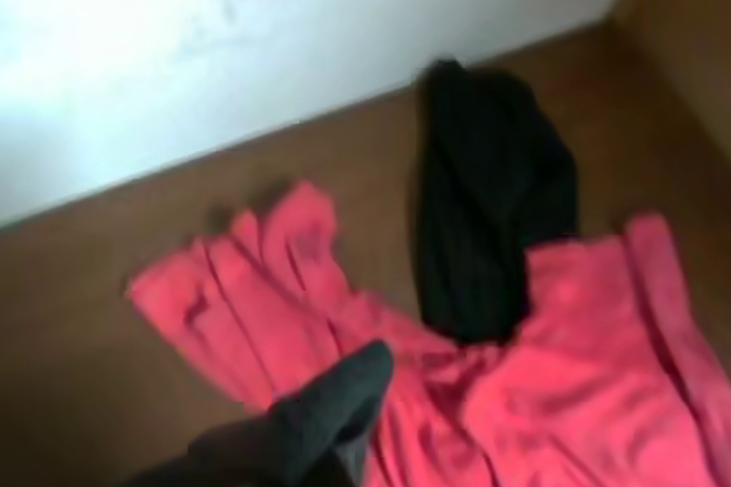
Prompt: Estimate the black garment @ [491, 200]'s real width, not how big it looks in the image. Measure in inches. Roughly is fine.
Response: Around 6 inches across.

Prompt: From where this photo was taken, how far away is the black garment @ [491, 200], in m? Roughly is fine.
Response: It's roughly 0.50 metres from the lens.

